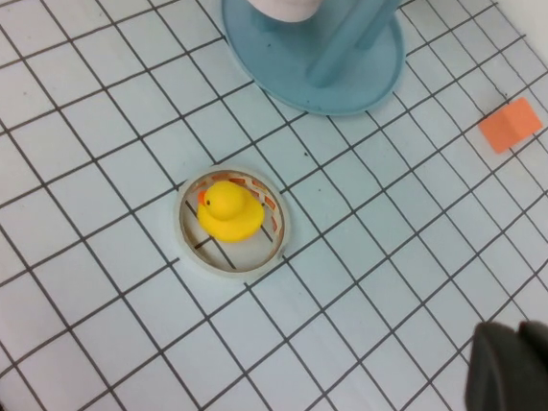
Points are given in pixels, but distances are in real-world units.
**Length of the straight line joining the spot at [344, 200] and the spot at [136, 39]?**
Estimated: 222 mm.

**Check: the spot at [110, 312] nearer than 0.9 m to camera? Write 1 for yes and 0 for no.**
1

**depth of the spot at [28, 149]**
The depth is 426 mm.

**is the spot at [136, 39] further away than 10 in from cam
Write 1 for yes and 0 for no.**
1

